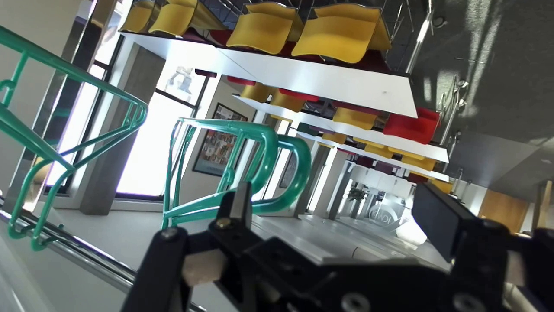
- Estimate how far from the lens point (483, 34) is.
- ~2.23m
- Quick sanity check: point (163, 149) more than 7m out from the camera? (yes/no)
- No
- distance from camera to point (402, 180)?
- ~7.16m
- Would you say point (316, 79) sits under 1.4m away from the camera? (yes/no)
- No
